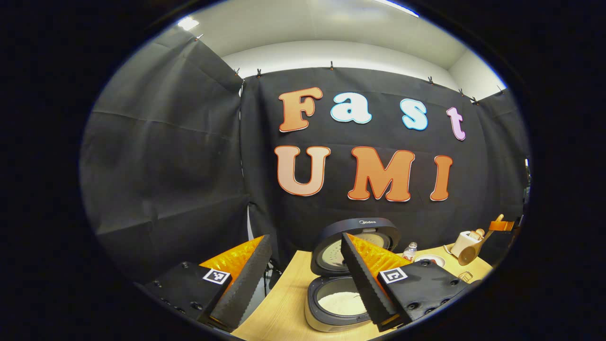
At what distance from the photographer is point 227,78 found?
73.4 cm

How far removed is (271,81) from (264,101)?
0.203 meters

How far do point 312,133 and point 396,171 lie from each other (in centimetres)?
52.4

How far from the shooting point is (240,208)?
879mm

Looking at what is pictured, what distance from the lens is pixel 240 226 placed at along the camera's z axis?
858 mm

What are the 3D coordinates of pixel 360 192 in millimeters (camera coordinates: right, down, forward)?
(304, 121, 763)

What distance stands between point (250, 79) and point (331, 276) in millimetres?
1401

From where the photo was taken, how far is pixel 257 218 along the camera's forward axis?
0.983 metres

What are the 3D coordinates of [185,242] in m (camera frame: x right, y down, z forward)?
(-0.476, 0.320, 0.412)

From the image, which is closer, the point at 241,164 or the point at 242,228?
the point at 242,228

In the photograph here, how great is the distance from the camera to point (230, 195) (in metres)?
0.802

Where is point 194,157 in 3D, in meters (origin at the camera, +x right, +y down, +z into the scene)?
(-0.489, -0.077, 0.550)

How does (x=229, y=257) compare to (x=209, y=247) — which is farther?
(x=209, y=247)

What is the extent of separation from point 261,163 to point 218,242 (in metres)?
0.615

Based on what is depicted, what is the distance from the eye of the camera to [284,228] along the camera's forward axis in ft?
3.175

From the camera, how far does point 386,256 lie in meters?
0.089

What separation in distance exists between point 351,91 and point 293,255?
1.346m

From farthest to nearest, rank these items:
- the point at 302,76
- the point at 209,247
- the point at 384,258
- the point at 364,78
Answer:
the point at 302,76, the point at 364,78, the point at 209,247, the point at 384,258

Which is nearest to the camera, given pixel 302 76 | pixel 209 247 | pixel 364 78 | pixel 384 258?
pixel 384 258

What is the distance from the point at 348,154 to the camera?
779 millimetres

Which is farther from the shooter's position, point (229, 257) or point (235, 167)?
point (235, 167)

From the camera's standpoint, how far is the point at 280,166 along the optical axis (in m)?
0.906

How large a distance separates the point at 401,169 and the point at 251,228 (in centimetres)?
105.8
